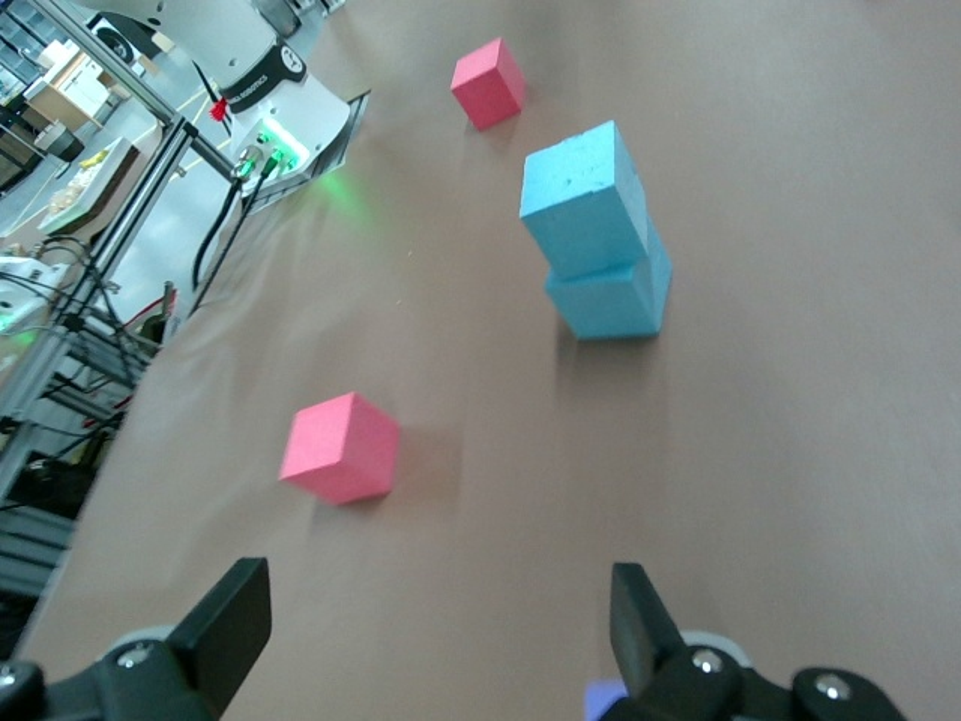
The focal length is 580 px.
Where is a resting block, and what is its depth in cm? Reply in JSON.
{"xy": [341, 443], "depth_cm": 40.9}
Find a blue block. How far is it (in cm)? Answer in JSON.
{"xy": [581, 194], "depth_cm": 31.2}
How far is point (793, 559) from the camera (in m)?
0.28
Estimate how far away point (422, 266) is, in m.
0.58
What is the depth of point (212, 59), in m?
0.75
